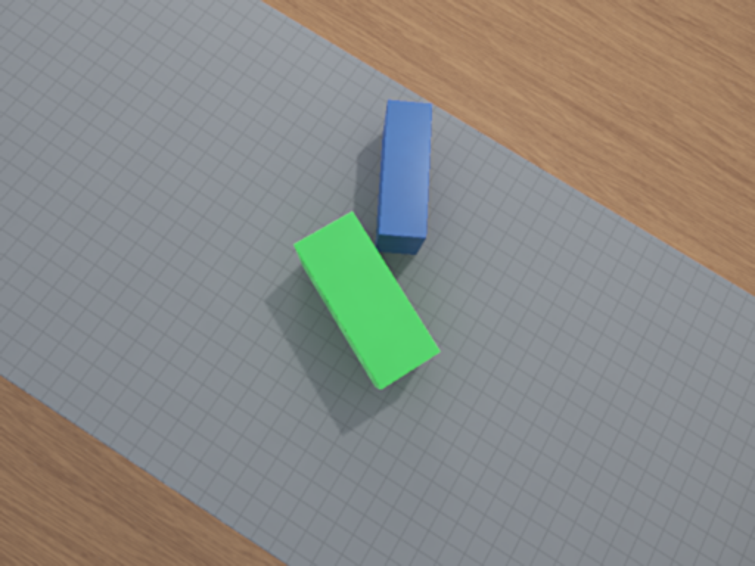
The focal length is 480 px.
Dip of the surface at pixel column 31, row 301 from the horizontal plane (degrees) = 0
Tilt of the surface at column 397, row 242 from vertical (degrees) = 1
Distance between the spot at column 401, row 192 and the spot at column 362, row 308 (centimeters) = 13.1
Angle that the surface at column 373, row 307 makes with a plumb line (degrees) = 90
